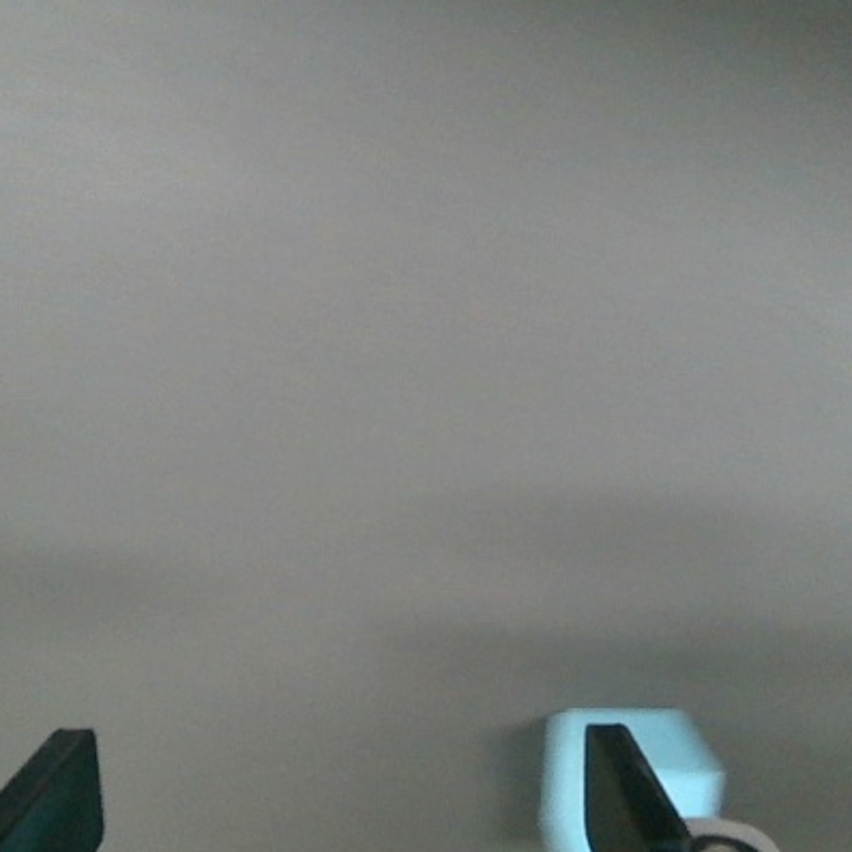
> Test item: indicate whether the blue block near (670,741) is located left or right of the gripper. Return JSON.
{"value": "right"}
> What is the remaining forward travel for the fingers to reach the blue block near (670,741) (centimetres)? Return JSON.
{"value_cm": 22.8}
